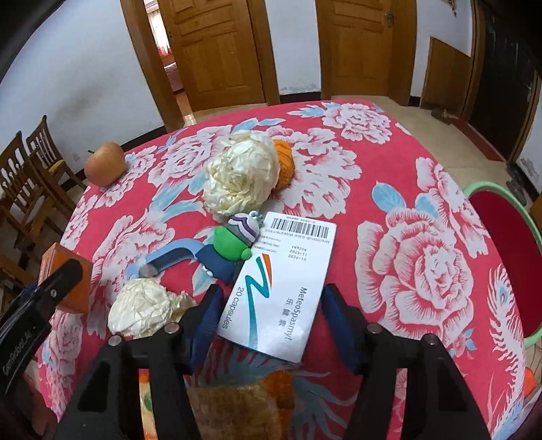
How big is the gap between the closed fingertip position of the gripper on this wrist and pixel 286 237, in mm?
36

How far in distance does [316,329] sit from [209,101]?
2.142 metres

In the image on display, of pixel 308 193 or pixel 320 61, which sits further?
pixel 320 61

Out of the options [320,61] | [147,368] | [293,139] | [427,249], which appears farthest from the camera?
[320,61]

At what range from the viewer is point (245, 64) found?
4.255 feet

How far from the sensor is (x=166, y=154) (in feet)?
0.845

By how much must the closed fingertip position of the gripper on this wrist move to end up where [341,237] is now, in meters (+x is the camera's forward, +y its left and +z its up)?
(0.018, -0.050, 0.035)

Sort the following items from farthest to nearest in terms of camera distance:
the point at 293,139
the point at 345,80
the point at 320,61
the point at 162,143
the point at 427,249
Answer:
1. the point at 345,80
2. the point at 320,61
3. the point at 162,143
4. the point at 293,139
5. the point at 427,249

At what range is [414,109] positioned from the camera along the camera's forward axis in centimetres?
144.4

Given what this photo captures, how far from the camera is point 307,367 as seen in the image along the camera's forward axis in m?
0.101

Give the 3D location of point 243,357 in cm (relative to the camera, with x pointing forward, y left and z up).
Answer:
(10.8, 1.7, -7.3)

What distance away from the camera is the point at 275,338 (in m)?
0.096

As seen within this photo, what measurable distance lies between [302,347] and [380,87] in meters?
2.421

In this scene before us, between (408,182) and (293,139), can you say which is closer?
(408,182)

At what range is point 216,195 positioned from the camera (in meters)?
0.138

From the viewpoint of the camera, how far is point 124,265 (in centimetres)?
15.7

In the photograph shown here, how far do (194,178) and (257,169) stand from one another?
0.111 metres

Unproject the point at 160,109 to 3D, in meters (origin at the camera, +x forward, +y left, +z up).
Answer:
(1.285, 0.908, 1.024)

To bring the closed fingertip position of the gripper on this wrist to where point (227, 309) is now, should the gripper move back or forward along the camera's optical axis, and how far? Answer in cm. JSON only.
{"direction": "back", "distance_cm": 2.0}

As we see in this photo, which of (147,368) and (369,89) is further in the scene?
(369,89)

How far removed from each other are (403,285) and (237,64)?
193.8 cm

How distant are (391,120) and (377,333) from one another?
0.313 metres

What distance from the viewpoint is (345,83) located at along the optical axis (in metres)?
1.507

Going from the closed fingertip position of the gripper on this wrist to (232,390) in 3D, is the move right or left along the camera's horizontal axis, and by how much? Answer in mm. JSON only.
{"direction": "left", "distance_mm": 21}

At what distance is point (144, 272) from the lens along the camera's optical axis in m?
0.136

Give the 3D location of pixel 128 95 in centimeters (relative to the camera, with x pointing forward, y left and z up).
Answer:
(107.5, 113.9, 111.7)

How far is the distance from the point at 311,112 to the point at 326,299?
27.6 centimetres
